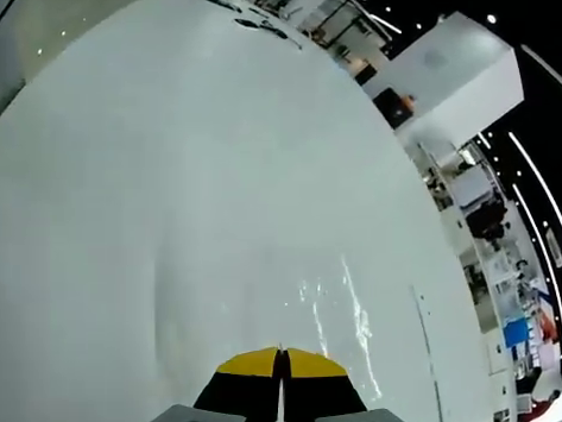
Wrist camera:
Please estimate how far the spot at pixel x=315, y=171 lies from the bag seen at x=332, y=308. Report lengths in cm.

19.4 cm.

For this photo, is the spot at pixel x=134, y=344 or the bag seen at x=332, y=308 closer to the camera?

The spot at pixel x=134, y=344.

What distance is the spot at pixel x=315, y=171 from the camera at, in cm?

35.2 cm.

